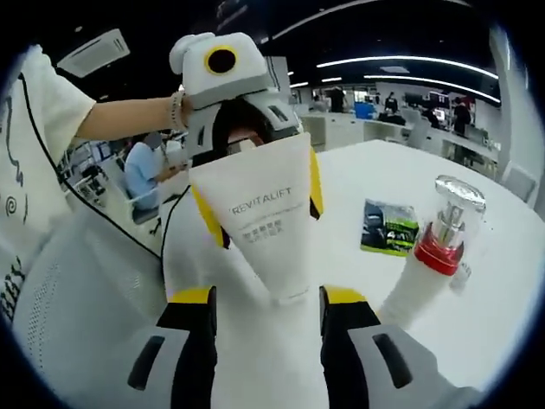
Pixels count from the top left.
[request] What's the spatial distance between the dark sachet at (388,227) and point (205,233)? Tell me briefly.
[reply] ~13.8 inches
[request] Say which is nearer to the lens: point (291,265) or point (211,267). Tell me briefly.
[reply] Point (291,265), it seems.
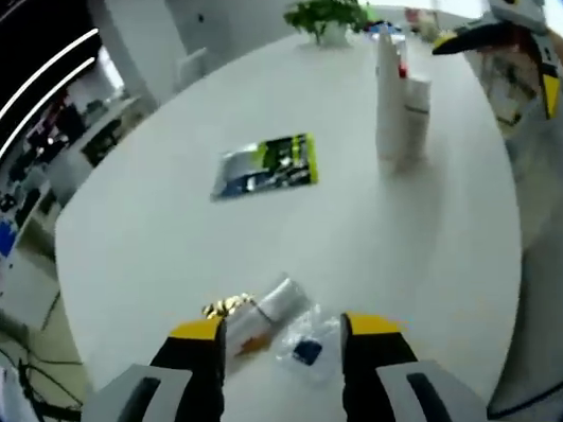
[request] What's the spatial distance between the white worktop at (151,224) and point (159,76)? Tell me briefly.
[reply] ~106.2 inches
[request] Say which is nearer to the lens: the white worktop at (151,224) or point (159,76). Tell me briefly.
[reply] The white worktop at (151,224), it seems.
